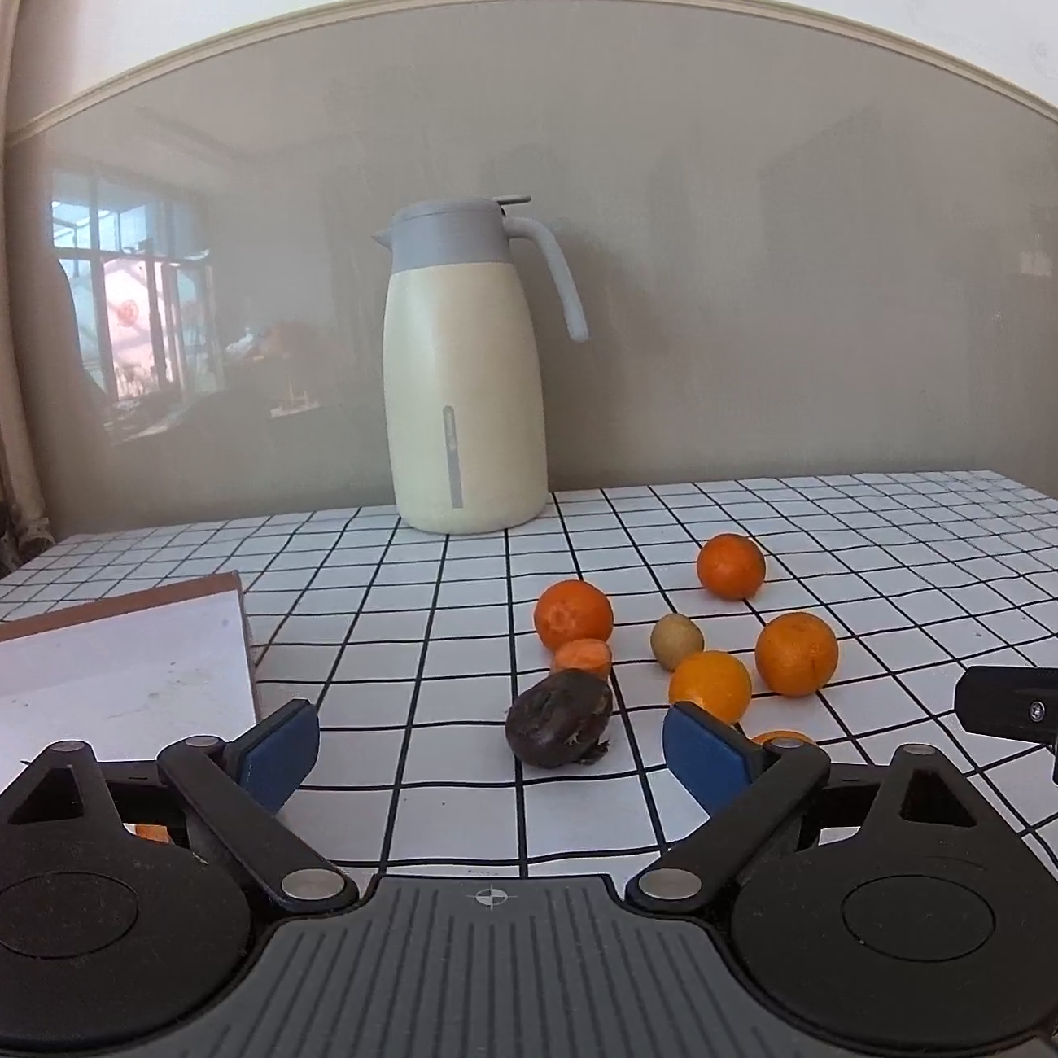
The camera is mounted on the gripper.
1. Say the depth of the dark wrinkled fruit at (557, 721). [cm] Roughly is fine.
Approx. 21 centimeters
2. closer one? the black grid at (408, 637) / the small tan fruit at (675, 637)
The small tan fruit
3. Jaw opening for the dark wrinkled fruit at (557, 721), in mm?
Approx. 39 millimeters
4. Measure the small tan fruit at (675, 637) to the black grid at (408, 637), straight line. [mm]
Approx. 147 millimeters
